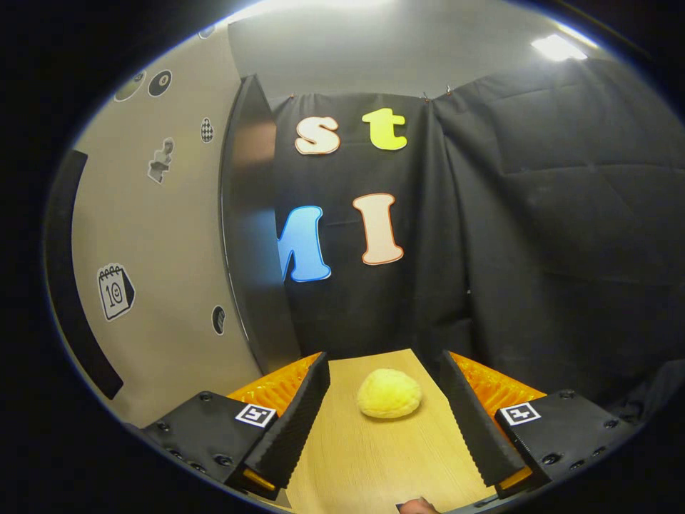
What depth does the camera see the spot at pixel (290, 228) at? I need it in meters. 0.800 m.
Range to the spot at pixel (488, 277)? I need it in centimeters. 70.1 cm.
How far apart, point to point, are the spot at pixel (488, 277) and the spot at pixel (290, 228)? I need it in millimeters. 752 mm.
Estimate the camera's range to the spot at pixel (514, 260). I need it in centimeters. 60.2 cm.
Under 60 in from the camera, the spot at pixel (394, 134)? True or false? True.
